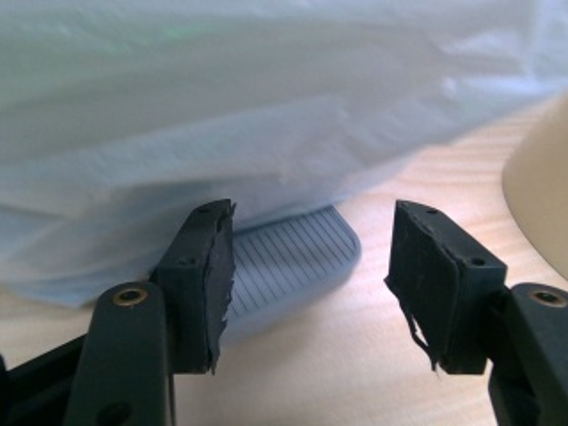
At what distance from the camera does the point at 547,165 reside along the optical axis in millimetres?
186

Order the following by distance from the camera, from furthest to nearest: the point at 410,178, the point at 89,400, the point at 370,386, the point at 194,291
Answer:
the point at 410,178, the point at 370,386, the point at 194,291, the point at 89,400

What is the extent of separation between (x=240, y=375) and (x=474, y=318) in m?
0.08

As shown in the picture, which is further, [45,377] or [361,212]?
[361,212]

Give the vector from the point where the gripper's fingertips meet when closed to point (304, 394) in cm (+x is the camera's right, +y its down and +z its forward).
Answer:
(-0.2, 5.4, 1.6)

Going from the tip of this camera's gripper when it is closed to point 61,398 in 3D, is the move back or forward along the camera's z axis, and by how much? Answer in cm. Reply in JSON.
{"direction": "back", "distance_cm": 5.1}

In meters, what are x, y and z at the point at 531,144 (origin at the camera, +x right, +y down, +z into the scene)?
(0.132, -0.036, 0.205)

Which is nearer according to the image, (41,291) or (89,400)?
(89,400)

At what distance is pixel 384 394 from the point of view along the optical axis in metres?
0.14

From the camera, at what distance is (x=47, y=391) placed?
0.06 meters

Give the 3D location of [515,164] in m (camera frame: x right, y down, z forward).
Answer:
(0.129, -0.027, 0.214)

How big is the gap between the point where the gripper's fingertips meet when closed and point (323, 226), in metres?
0.06

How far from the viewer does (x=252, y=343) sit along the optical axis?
13.6 cm

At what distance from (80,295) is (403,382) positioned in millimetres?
114

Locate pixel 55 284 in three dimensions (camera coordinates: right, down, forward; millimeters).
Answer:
(-69, 22, 116)

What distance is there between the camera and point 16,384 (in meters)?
0.06

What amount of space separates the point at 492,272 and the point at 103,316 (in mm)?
71

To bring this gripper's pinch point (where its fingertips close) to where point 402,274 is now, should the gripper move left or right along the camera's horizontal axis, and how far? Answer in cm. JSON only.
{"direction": "right", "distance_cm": 2.2}

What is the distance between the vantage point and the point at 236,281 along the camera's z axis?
143 millimetres

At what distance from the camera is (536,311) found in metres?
0.07

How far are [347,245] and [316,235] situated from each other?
0.01m

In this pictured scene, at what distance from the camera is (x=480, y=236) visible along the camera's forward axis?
0.20 meters

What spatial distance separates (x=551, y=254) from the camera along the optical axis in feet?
0.60

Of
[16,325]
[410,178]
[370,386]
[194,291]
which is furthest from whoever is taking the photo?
[410,178]

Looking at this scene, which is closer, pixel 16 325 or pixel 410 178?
pixel 16 325

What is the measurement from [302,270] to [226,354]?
45 millimetres
